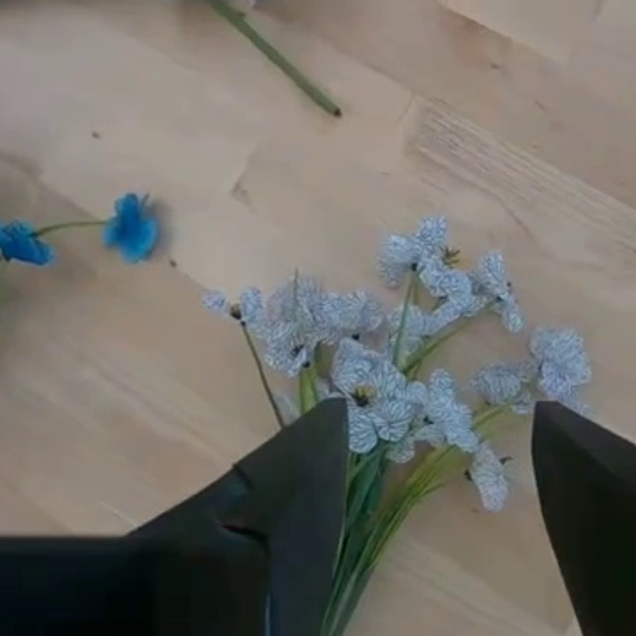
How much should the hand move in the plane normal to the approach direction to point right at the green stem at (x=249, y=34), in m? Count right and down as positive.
[-0.085, -0.092]

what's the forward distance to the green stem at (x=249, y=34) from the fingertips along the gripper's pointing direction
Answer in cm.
23.8

